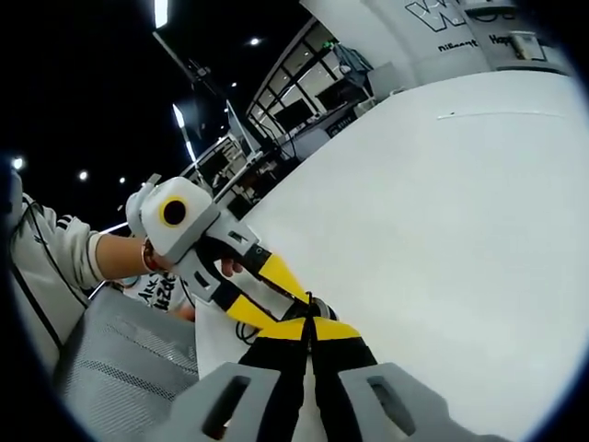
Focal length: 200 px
- How far from the surface at column 186, row 168 is the surface at column 207, row 314? Answer in inches. Roughly is fine.
- approx 225 in
- Okay, the surface at column 316, row 101 versus the surface at column 314, row 321: which one's closer to the camera?
- Closer: the surface at column 314, row 321
- From the camera's point of view, is the surface at column 207, row 314 or the surface at column 391, row 262 farther away?
- The surface at column 207, row 314 is more distant.
- How far off is the surface at column 186, row 168 from whoever took this picture? Answer in inches. Roughly is fine.
- I'd say 183 in.
- How far away from the viewer does the surface at column 336, row 145 sit? Answer in inches. Roughly is fine.
- Maybe 22 in.
